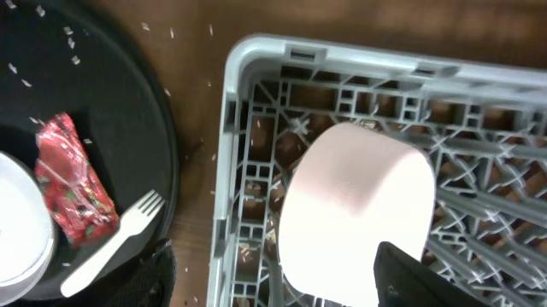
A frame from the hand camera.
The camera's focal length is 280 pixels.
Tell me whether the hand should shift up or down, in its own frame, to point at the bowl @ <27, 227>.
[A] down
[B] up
A
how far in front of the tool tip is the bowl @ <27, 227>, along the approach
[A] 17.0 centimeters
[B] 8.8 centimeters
A
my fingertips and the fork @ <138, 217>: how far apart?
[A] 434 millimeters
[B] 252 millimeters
B
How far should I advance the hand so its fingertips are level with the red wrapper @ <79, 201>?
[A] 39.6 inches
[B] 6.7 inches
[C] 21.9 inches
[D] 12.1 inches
B
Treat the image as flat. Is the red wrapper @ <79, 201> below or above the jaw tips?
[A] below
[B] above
B
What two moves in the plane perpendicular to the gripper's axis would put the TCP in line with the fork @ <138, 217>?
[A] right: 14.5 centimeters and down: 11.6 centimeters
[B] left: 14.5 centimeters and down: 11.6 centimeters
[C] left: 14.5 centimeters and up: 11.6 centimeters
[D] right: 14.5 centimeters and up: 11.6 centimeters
B
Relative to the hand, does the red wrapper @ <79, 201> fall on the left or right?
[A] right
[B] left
B
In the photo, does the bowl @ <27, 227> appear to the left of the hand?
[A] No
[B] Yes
B
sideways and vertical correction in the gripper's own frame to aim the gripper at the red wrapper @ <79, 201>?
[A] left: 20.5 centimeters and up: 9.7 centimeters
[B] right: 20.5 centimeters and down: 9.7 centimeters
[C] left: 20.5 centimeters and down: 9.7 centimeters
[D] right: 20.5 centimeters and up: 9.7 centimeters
C
